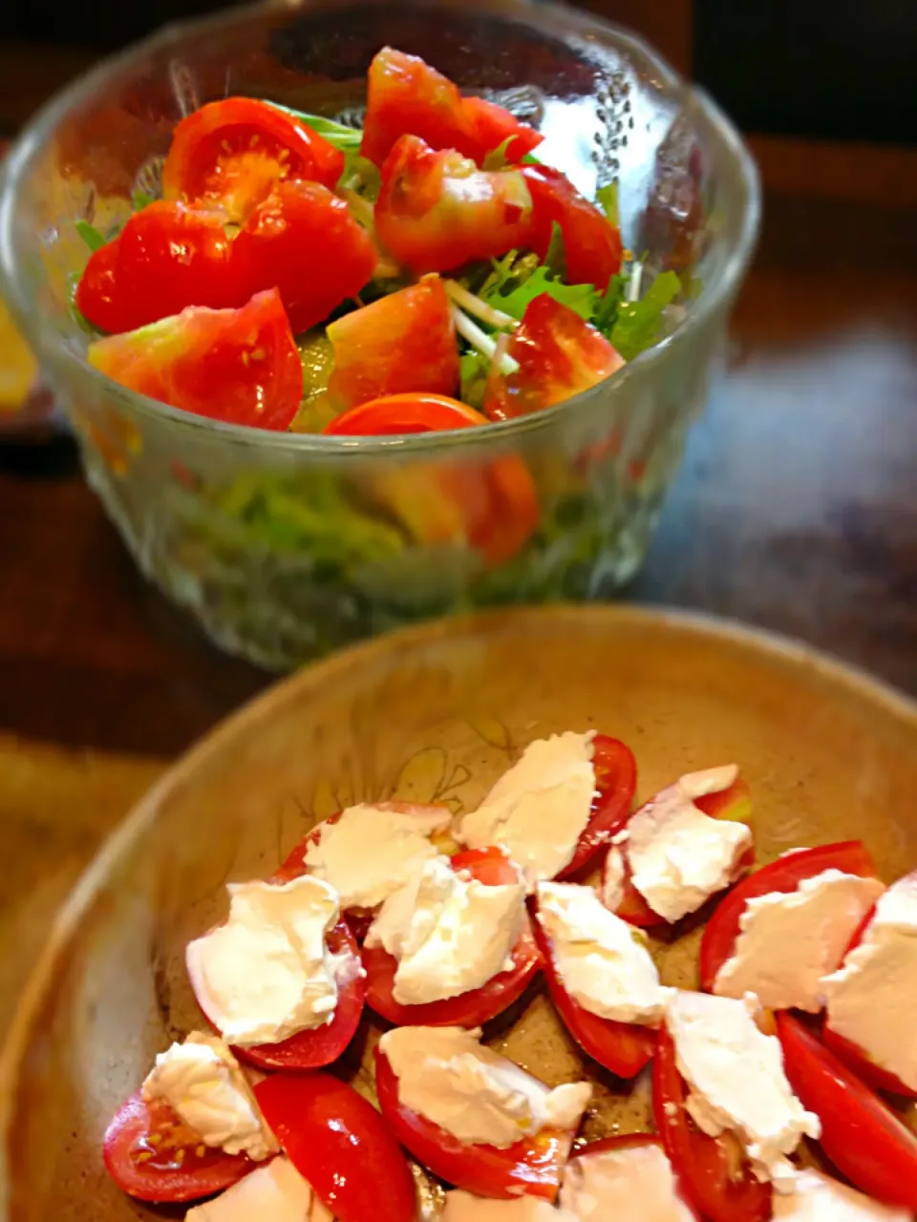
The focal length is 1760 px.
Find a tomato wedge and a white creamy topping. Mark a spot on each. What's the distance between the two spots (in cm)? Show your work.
Tomato wedge: at (212, 363), depth ≈ 40.9 cm
White creamy topping: at (475, 1087), depth ≈ 37.6 cm
Difference across the image ≈ 17.1 cm
Depth difference = 40.9 - 37.6 = 3.3 cm
Total distance = √(difference across the image² + depth difference²) = √(17.1² + 3.3²) = 17.4 cm
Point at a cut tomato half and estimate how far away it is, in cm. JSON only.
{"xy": [468, 1159], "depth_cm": 37.5}
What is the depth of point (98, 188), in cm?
46.5
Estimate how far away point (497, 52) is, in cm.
47.5
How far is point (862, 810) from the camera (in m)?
0.419
